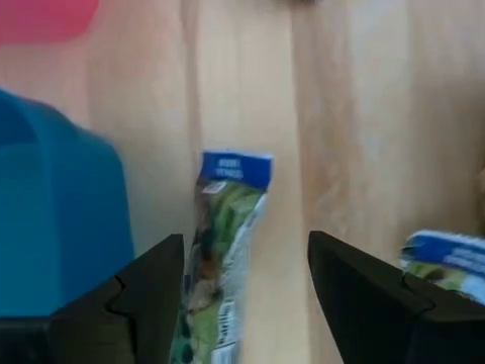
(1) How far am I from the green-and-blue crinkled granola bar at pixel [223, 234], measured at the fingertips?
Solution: Around 18 millimeters, I'd say.
